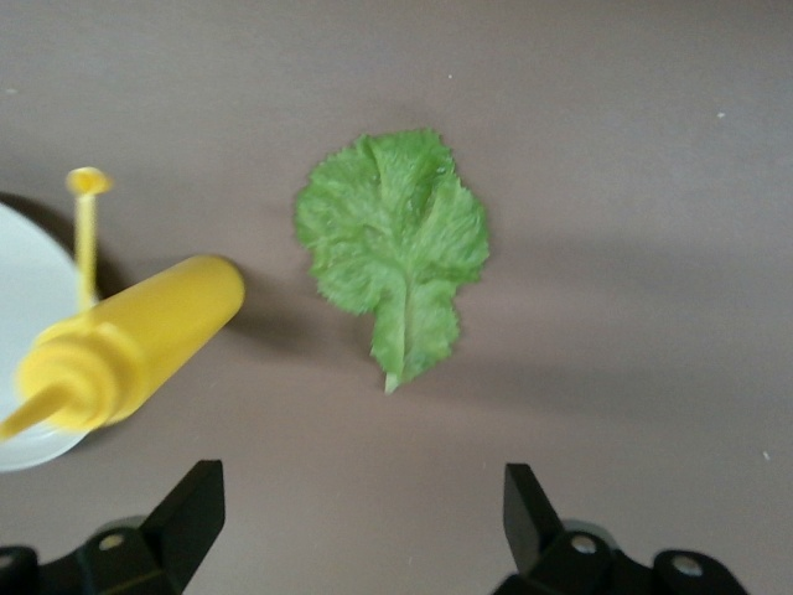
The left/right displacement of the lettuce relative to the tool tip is 0.011m to the right.
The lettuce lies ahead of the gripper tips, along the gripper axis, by 0.146m.
